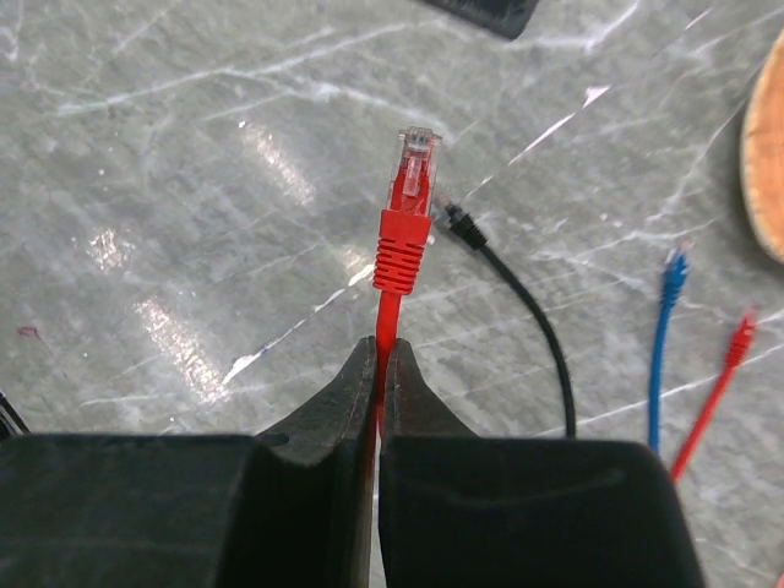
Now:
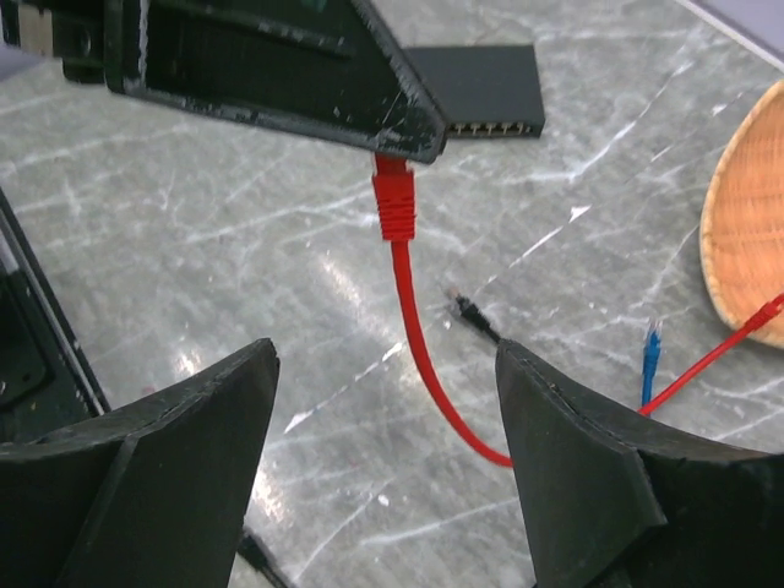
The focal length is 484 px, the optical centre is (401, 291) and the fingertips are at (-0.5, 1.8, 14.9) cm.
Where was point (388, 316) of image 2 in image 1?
[356, 228]
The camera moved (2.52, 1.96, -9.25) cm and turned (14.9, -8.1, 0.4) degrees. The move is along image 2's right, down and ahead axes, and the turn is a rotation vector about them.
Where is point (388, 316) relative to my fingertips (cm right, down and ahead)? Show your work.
Same point in image 1: (356, 228)
Lens distortion: small
Corrected for the turn = (356, 228) rotated by (-14.9, 8.1, -0.4) degrees = (425, 355)
Disparity in y = 355 − 316 = 39 px
Pixels from centre = 355 − 291 = 64 px
Depth = (focal length × move down − pixels from centre × move ahead) / disparity = (484 × 1.96 − 64 × (-9.25)) / 39 = (948.64 − (-592)) / 39 = 1540.64 / 39 = 39.5 cm
Right of the camera = (x − centre x) × depth / focal length = (388 − 401) × 39.5 / 484 = -1.1 cm
Down from the camera = (y − centre y) × depth / focal length = (316 − 291) × 39.5 / 484 = 2.0 cm
Offset = (right, down, depth) − fingertips = (-1.1, 2.0, 39.5) − (-0.5, 1.8, 14.9) = (-0.6, 0.2, 24.6) cm
Between the fingers? no
